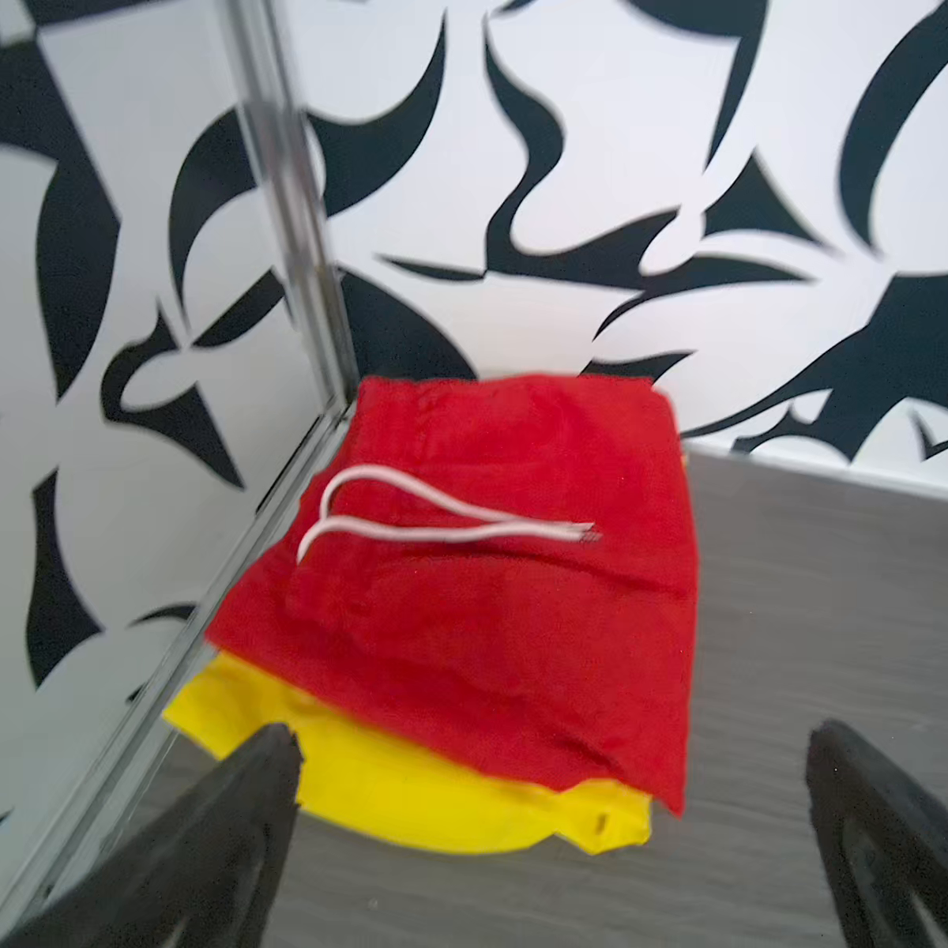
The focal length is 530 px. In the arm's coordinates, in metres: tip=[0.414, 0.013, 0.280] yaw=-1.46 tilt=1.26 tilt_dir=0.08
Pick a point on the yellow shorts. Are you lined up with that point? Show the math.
Yellow shorts: pixel (426, 788)
Spot straight below the gripper: (491, 940)
Offset right in the picture ≈ -0.040 m
Offset up in the picture ≈ 0.057 m
Picture right, in the arm's axes = (cos(yaw), sin(yaw)) = (cos(-1.46), sin(-1.46)) = (0.111, -0.994)
Picture up, in the arm's axes = (-sin(yaw), cos(yaw)) = (0.994, 0.111)
Move = offset right * picture right + offset up * picture up = -0.040 * (0.111, -0.994) + 0.057 * (0.994, 0.111) = (0.052, 0.046) m
Target = tip + move = (0.414, 0.013) + (0.052, 0.046) = (0.466, 0.059) m
Distance to move = sqrt(0.052^2 + 0.046^2) = 0.069 m
Lined up (within 0.02 m)? 0.069 >= 0.02, so no
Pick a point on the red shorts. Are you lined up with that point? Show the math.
Red shorts: pixel (491, 591)
Spot straight below the gripper: (491, 940)
Offset right in the picture ≈ -0.011 m
Offset up in the picture ≈ 0.155 m
Picture right, in the arm's axes = (cos(yaw), sin(yaw)) = (cos(-1.46), sin(-1.46)) = (0.111, -0.994)
Picture up, in the arm's axes = (-sin(yaw), cos(yaw)) = (0.994, 0.111)
Move = offset right * picture right + offset up * picture up = -0.011 * (0.111, -0.994) + 0.155 * (0.994, 0.111) = (0.153, 0.028) m
Target = tip + move = (0.414, 0.013) + (0.153, 0.028) = (0.567, 0.041) m
Distance to move = sqrt(0.153^2 + 0.028^2) = 0.156 m
Lined up (within 0.02 m)? 0.156 >= 0.02, so no
